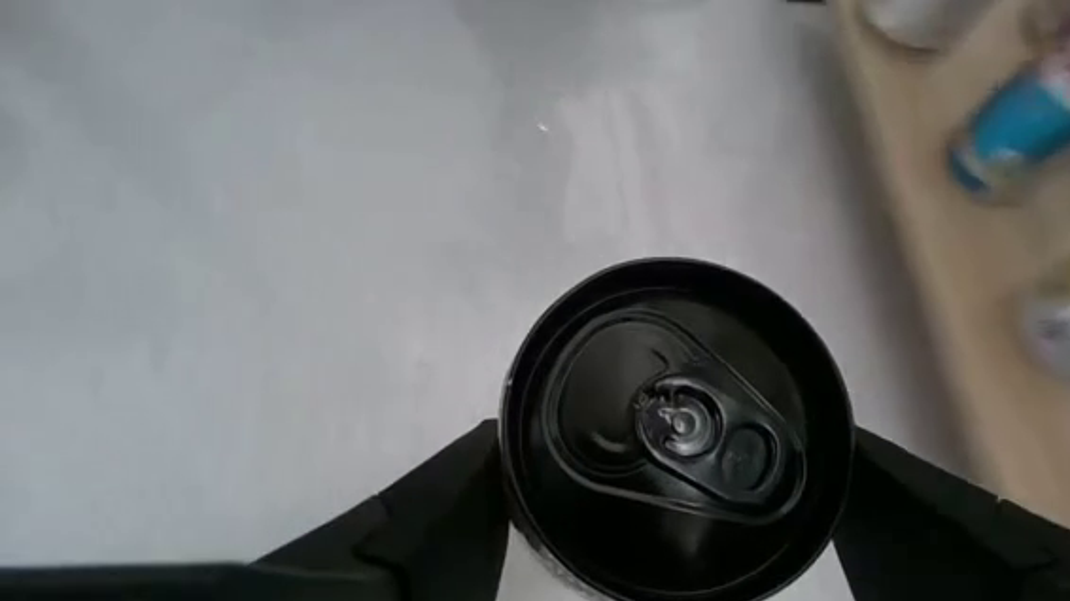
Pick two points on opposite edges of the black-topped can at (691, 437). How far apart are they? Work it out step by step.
Real size ≈ 5.5 cm
Opposite edges: (501, 437), (851, 437)
Size in the image = 851 - 501 = 350 px
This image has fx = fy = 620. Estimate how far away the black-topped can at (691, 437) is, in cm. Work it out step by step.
Distance from the camera = focal length * real size / size in the image = 620 * 5.5 / 350 = 9.7 cm
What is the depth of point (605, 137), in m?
0.355
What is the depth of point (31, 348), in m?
0.262
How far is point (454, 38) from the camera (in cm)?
36.0
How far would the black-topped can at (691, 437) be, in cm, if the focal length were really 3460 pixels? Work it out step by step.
Distance from the camera = focal length * real size / size in the image = 3460 * 5.5 / 350 = 54.4 cm
